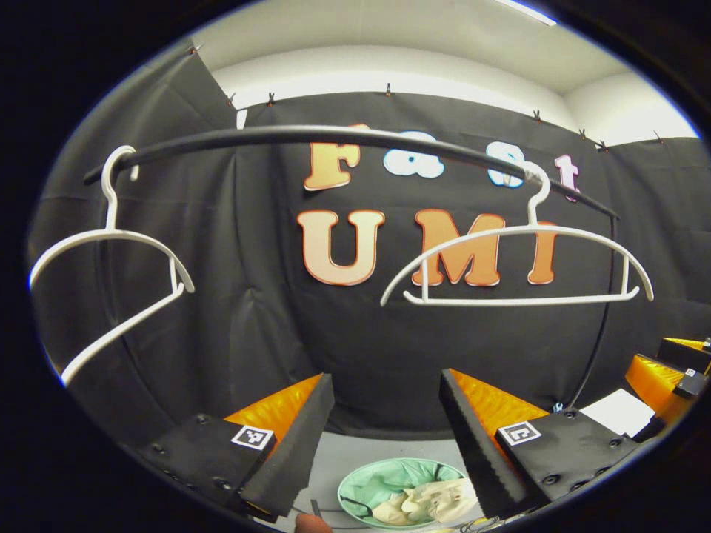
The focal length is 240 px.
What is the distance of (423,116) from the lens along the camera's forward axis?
841 millimetres

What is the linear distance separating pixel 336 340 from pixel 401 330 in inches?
10.79

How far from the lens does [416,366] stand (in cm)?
89.9

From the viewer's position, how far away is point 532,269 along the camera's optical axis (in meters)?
0.74

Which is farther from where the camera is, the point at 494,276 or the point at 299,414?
the point at 494,276

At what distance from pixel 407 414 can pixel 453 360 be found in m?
0.41

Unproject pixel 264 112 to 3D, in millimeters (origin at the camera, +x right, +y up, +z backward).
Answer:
(-480, 848, -868)

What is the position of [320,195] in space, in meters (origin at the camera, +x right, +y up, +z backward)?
(-0.143, 0.316, -0.885)

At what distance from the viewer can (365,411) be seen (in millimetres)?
949

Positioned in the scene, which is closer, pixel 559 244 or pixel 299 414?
pixel 299 414

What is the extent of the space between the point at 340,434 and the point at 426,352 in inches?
29.18

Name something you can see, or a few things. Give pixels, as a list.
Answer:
- white hanger (516, 263)
- black rail (324, 138)
- laundry hamper (361, 495)
- clothes (432, 502)

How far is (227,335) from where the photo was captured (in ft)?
2.54

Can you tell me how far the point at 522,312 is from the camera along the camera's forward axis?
76.5 cm

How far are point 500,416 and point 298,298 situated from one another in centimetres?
92.9

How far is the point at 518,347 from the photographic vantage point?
2.540 feet

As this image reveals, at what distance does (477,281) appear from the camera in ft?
2.68
